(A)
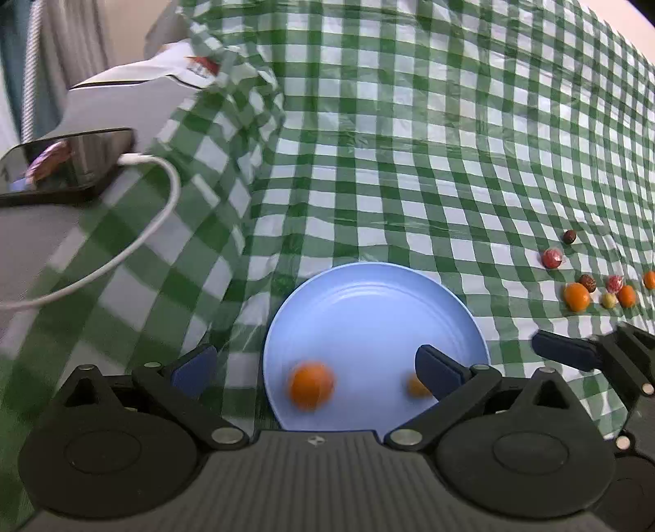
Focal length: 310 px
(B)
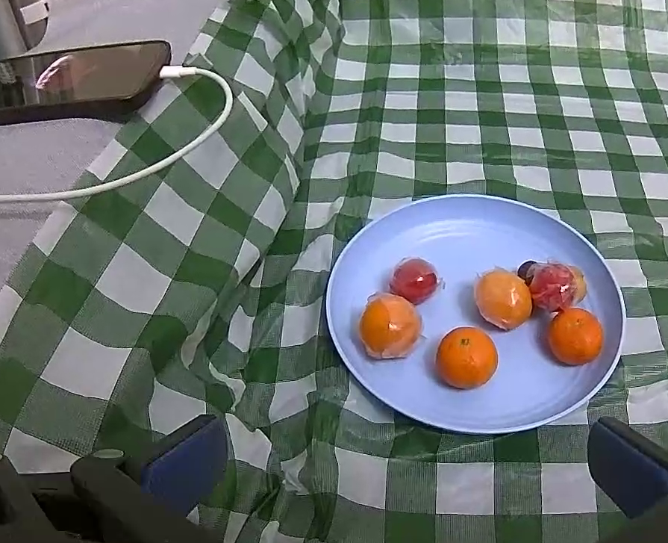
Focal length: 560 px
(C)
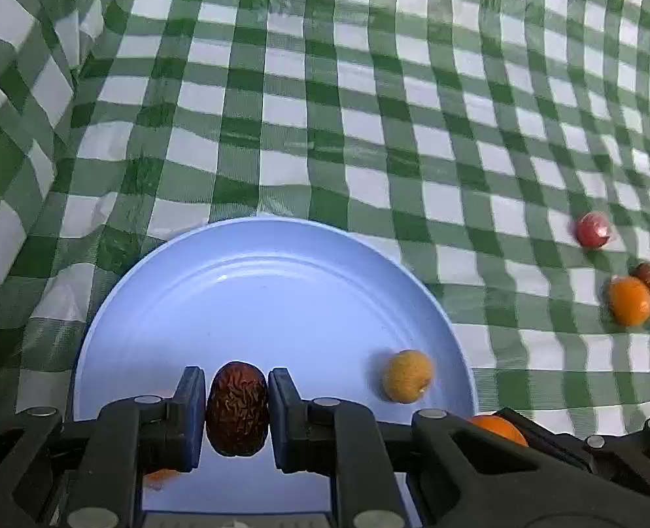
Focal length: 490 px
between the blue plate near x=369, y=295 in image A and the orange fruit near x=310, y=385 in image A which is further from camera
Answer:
The blue plate.
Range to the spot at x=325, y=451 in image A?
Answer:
Roughly 2.2in.
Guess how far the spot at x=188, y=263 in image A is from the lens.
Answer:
Roughly 8.4in.
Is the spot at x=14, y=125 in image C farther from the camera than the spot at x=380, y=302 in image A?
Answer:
No.
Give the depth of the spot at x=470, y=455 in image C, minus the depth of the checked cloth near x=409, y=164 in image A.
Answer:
-14.1in.
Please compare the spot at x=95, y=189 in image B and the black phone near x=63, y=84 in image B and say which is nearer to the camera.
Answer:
The spot at x=95, y=189 in image B.
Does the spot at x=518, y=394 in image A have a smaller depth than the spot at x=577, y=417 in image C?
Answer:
Yes.
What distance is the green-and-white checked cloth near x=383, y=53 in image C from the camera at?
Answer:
Roughly 16.6in.
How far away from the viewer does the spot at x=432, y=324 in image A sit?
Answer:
Roughly 10.9in.
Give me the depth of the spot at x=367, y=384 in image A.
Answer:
Roughly 9.6in.
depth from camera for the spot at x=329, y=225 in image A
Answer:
Roughly 14.0in.
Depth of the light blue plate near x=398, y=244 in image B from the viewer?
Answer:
Roughly 16.0in.
